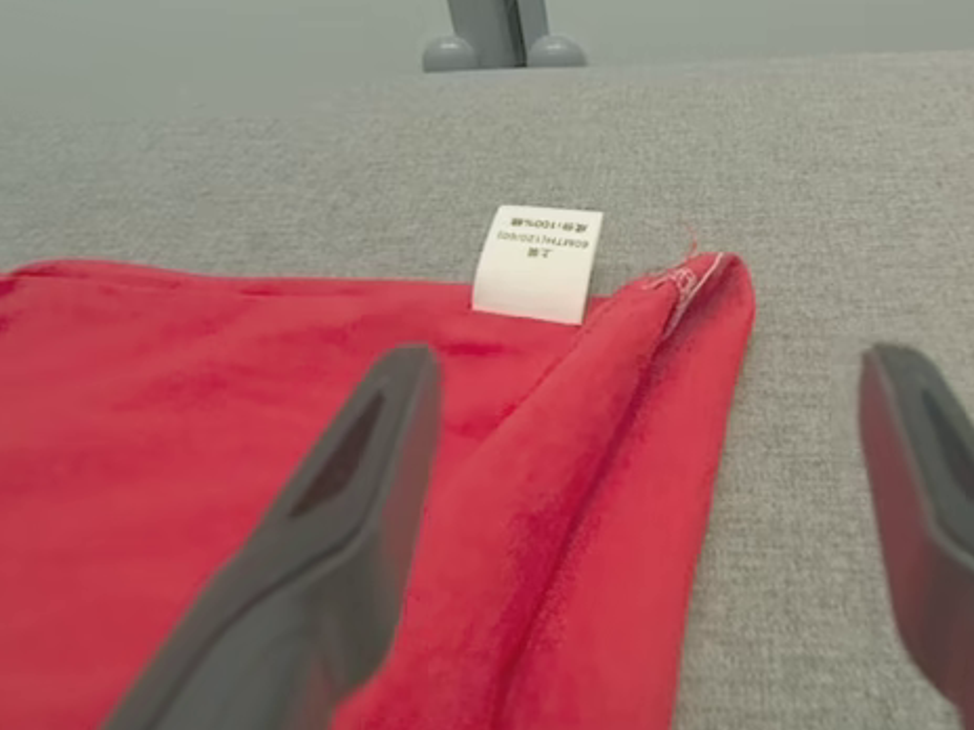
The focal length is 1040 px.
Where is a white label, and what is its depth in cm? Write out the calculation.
Location: (532, 284)
Opposite edges: (480, 253), (590, 269)
Apparent size = √((590 - 480)² + (269 - 253)²) = 111 px
Physical size ≈ 2.5 cm
Depth = focal length × physical size / apparent size = 1040 × 2.5 / 111 = 23.4 cm
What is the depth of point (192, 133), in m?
0.355
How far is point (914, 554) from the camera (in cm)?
8.5
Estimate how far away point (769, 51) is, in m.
0.686
